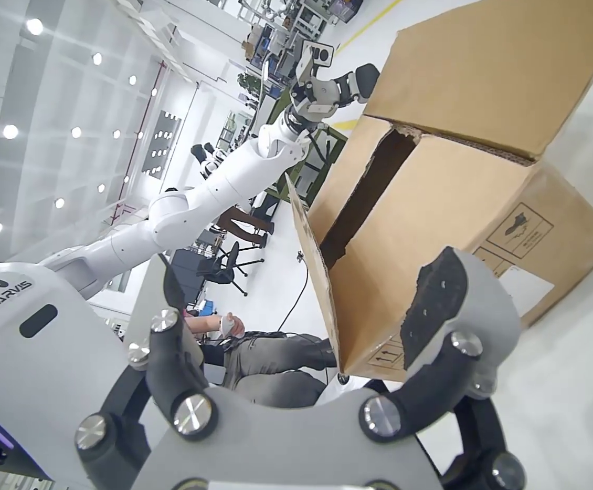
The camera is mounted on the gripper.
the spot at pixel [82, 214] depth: 643.2cm
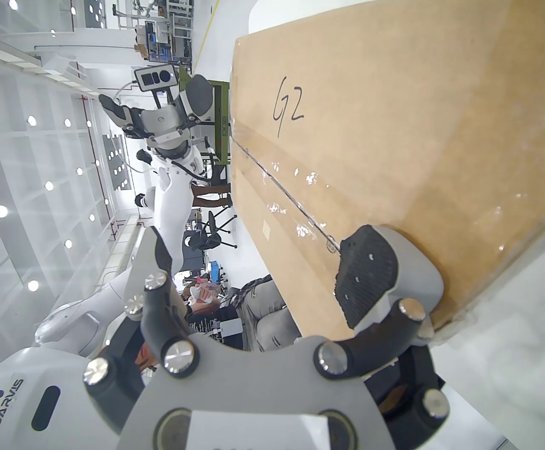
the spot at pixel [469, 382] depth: 19.1cm
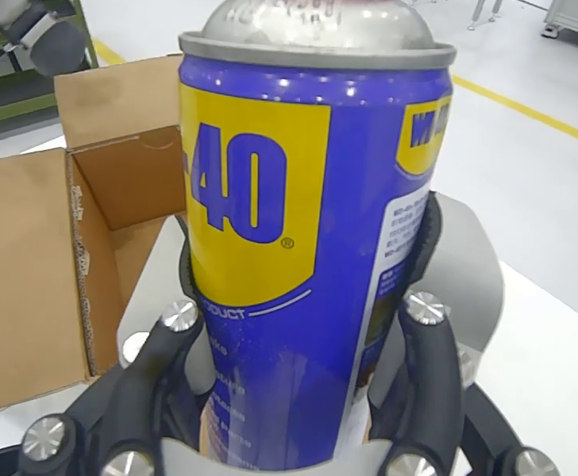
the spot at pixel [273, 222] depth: 7.9cm
